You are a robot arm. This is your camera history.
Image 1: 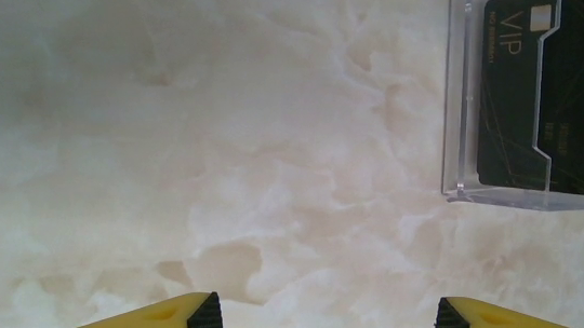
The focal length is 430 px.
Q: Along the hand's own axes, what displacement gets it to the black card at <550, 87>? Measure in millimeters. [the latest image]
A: right by 98 millimeters; up by 19 millimeters; forward by 115 millimeters
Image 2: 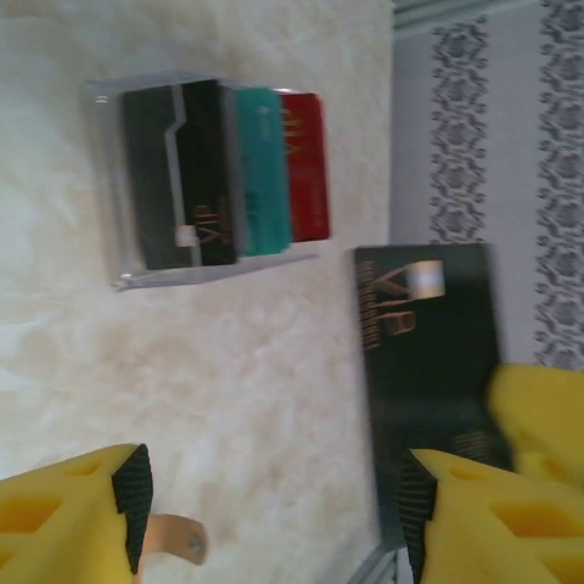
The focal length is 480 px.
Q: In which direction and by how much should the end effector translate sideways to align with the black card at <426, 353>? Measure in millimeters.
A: right by 45 millimeters
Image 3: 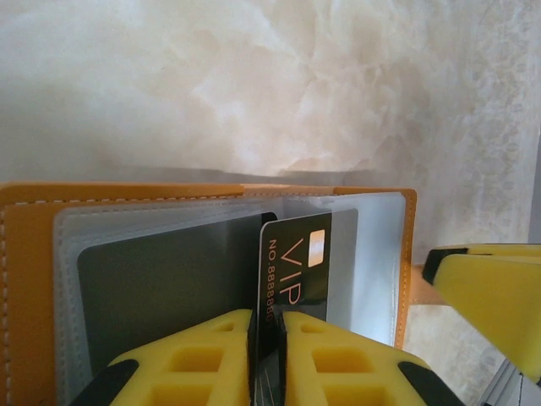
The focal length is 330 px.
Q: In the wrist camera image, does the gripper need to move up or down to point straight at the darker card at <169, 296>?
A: up
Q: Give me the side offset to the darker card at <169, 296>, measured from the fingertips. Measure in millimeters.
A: left by 24 millimeters
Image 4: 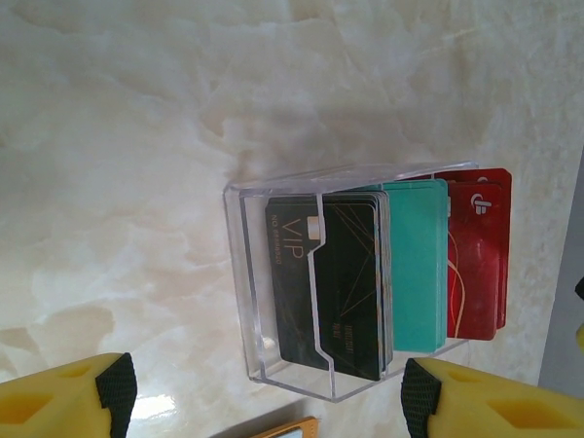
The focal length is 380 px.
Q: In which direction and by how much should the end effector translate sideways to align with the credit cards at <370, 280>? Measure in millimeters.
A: right by 44 millimeters
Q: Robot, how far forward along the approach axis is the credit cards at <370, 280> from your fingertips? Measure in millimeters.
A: ~73 millimeters
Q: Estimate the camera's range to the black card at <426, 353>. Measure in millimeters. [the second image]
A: ~144 millimeters
